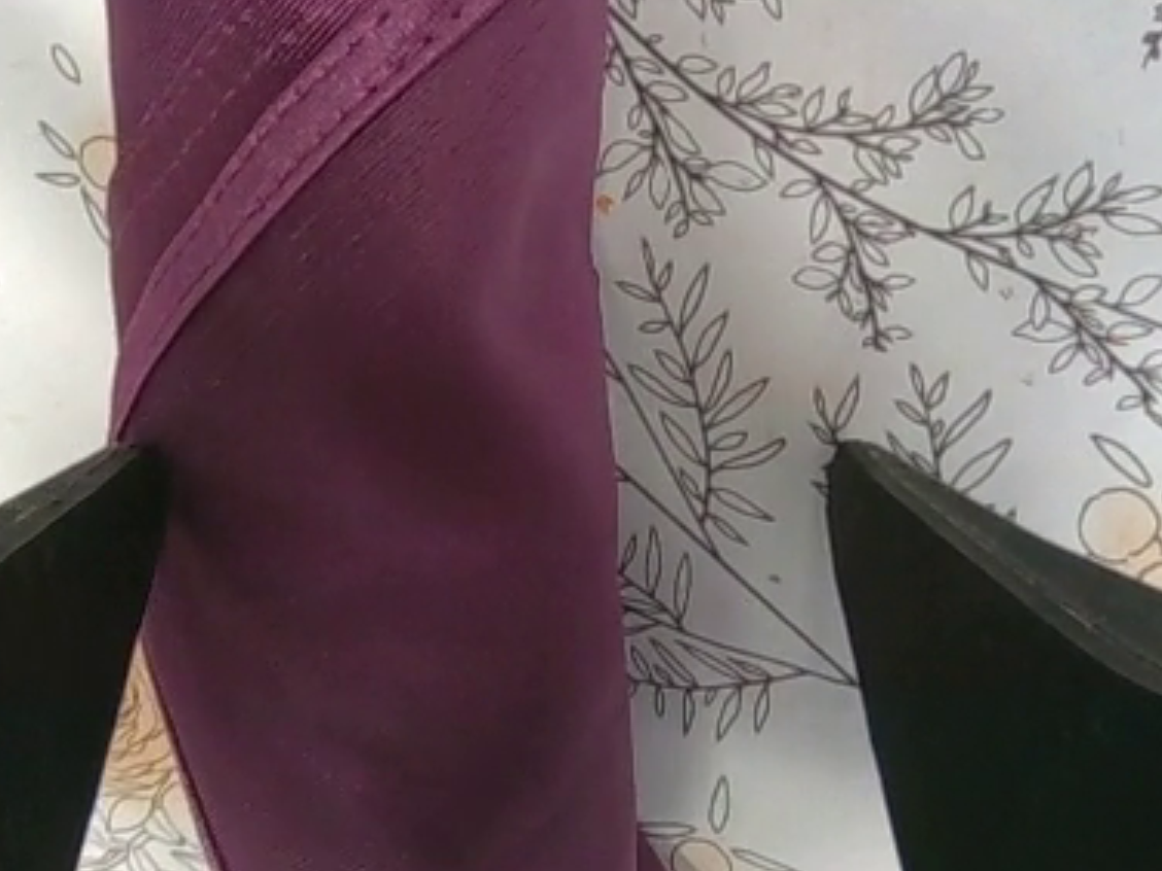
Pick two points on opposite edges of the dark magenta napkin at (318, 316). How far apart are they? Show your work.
True size ≈ 5.4 cm
Edges: (120, 334), (594, 292)
Size in the image = √((594 − 120)² + (334 − 292)²) = 476 px
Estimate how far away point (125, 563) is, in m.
0.135
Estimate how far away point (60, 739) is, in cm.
11.6
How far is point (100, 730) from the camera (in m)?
0.128
